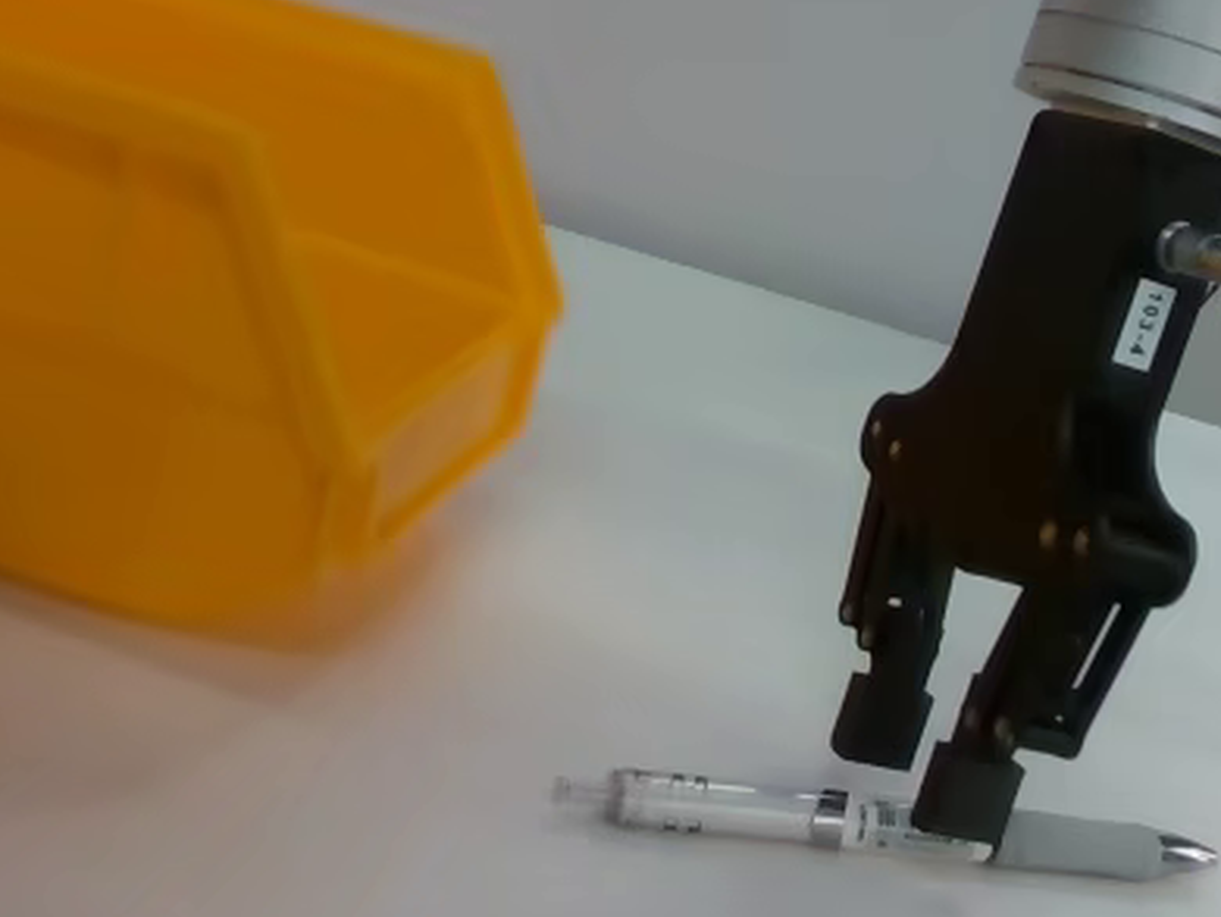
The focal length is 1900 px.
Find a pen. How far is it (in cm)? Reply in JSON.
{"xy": [893, 821], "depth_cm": 41.0}
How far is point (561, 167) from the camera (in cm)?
82.7
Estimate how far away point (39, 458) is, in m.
0.41
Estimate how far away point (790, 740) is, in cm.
44.2
